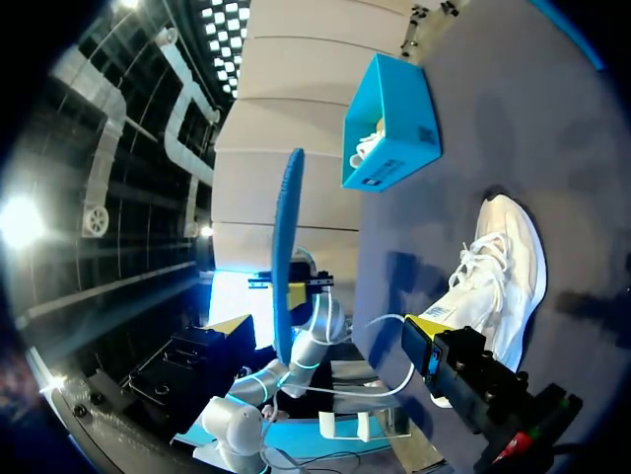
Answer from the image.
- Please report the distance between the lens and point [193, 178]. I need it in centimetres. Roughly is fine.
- 499 centimetres.
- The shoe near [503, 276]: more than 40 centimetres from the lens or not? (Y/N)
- N.
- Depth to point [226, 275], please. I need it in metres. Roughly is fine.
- 1.78 metres.
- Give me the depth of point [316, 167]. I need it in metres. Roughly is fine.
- 1.80 metres.
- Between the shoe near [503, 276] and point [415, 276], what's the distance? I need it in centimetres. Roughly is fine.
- 31 centimetres.
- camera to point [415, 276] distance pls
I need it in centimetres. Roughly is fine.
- 48 centimetres.
